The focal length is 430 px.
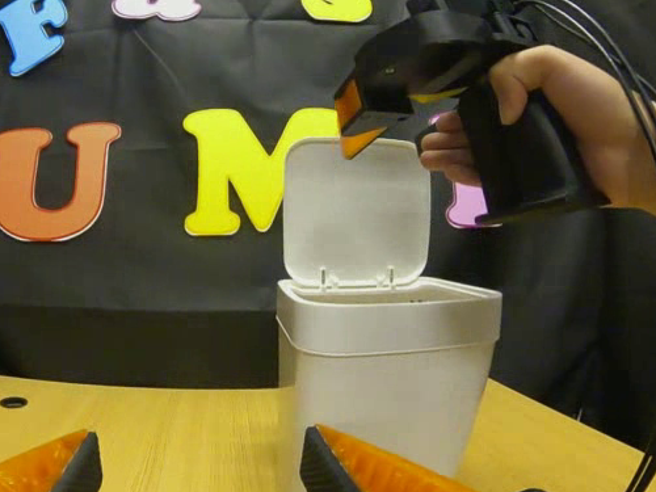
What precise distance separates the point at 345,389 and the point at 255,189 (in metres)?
0.605

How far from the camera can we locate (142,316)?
727 mm

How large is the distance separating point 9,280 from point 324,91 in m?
0.813

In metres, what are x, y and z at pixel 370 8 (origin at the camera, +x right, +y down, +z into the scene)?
(0.163, -0.698, 0.947)

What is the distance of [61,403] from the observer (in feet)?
1.720

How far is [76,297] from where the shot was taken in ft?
2.263

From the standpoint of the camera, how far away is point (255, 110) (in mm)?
831

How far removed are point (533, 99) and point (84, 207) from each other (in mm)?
772

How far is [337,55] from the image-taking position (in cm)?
90.8

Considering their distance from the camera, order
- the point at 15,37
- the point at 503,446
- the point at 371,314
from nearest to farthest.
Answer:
the point at 371,314 → the point at 503,446 → the point at 15,37

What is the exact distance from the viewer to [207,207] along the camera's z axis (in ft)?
2.577

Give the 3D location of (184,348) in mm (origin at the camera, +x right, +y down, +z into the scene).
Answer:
(-269, 225, 747)

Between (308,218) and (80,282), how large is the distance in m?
0.526

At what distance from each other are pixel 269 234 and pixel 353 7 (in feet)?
2.333

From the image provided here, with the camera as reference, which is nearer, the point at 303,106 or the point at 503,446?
the point at 503,446

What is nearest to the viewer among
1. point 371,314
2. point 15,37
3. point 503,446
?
point 371,314

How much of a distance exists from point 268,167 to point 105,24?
1.793 ft

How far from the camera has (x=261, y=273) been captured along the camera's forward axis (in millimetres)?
808

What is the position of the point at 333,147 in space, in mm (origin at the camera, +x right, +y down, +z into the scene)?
(10, -115, 427)

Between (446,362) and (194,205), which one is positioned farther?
(194,205)

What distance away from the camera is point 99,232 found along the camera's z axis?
28.09 inches

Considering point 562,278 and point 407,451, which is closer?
point 407,451

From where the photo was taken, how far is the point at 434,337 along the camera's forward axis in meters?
0.300
